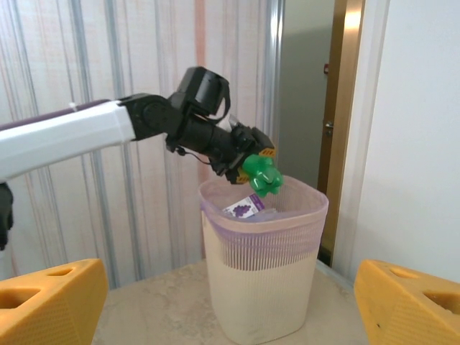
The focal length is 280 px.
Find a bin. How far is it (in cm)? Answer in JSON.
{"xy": [263, 287], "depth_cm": 53.6}
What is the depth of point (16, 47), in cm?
58.2
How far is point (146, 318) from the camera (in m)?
0.663
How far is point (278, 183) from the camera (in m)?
0.517
